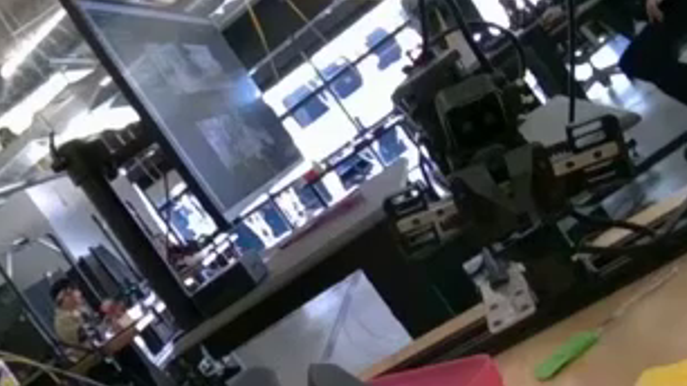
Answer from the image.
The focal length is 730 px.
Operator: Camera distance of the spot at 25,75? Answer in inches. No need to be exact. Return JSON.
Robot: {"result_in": 185}
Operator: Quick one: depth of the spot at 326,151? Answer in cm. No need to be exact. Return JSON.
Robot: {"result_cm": 515}
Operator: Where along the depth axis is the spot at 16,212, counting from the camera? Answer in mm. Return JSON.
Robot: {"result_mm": 5090}
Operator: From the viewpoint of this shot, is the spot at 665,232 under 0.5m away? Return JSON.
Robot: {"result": false}
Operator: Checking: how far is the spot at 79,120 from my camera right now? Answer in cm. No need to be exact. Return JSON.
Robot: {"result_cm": 536}
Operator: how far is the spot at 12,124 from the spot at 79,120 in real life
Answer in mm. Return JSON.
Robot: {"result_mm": 539}
